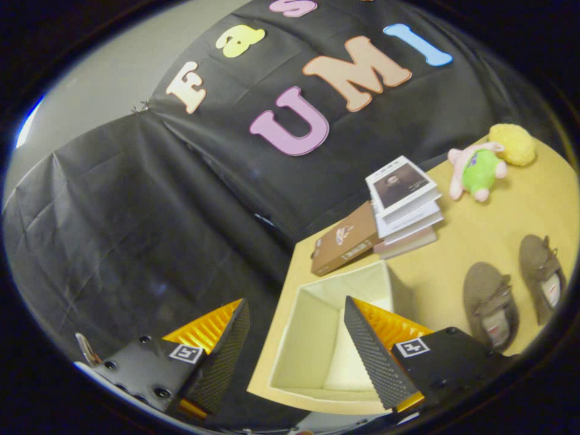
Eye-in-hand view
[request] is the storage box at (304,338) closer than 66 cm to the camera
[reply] Yes
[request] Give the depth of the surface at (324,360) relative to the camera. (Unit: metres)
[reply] About 0.296 m
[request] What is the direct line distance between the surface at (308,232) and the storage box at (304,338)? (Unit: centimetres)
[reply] About 74.8 cm
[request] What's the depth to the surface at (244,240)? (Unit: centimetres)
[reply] About 88.0 cm
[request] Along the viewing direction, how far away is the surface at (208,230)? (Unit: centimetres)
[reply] About 75.5 cm
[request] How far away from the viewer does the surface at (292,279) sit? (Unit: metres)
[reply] About 0.730 m
